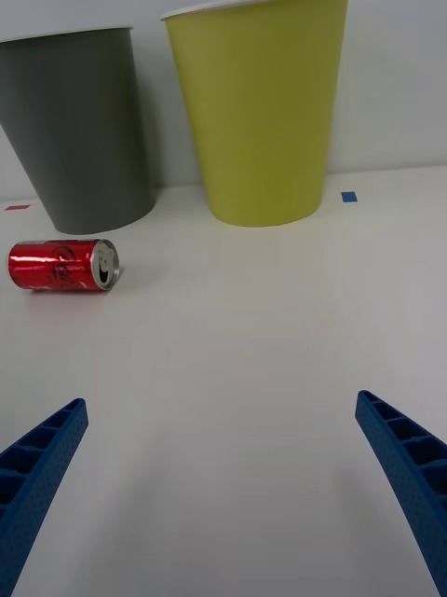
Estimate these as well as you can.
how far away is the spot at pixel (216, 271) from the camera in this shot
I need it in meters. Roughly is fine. Close to 0.39 meters.
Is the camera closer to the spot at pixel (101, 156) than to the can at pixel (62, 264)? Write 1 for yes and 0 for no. 0
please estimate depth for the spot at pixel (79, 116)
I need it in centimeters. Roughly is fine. That's 42 centimeters.
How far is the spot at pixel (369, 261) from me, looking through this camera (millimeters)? The depth is 372 millimeters.
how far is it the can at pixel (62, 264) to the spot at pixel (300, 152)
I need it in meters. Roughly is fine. Somewhere around 0.28 meters.
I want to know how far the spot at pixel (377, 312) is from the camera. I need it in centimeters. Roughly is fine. Estimated at 31 centimeters.
